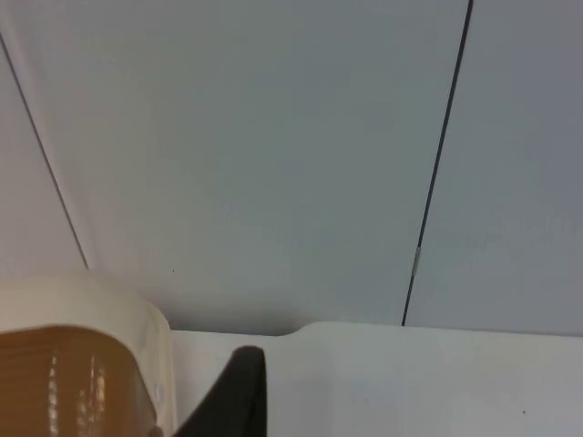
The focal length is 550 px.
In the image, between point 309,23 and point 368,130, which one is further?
point 368,130

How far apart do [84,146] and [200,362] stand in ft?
0.956

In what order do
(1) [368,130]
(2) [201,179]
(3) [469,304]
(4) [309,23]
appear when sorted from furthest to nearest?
(3) [469,304], (2) [201,179], (1) [368,130], (4) [309,23]

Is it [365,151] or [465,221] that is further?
[465,221]

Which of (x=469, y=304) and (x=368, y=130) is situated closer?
(x=368, y=130)

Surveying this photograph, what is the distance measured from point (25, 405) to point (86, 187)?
267mm

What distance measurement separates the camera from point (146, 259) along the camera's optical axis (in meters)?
0.673

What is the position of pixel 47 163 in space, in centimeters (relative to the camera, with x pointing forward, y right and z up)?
(58.6, -25.4, 7.4)

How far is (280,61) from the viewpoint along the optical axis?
0.476m

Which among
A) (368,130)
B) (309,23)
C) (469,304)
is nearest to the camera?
(309,23)

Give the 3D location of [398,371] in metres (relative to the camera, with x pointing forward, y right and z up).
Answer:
(0.669, 0.130, -0.166)

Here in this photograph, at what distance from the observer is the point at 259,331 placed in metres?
0.755

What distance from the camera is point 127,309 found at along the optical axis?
18.22 inches

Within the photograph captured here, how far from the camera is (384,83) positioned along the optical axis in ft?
1.576

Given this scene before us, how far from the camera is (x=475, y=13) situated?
43.3 cm

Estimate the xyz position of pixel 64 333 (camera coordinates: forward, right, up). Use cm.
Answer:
(40.7, -16.4, -7.2)

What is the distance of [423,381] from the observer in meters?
0.659

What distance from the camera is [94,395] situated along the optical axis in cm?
41.6

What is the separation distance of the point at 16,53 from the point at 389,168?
35.6 cm

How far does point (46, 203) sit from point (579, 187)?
556mm

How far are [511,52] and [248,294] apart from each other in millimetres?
409

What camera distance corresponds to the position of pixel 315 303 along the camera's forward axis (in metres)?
0.705

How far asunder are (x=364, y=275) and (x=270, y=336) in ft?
0.494
